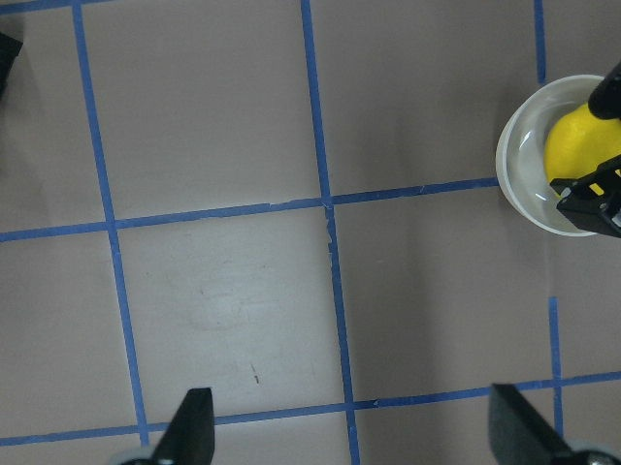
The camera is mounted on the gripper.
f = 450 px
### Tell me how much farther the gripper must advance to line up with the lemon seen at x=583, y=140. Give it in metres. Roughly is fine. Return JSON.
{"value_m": 0.26}

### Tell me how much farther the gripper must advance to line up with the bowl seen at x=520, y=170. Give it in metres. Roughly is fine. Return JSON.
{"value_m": 0.33}

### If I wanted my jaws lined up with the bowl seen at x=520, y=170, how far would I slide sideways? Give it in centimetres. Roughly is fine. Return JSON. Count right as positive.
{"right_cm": 21}

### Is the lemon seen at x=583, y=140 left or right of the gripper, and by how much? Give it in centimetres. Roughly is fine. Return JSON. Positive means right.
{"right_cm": 23}

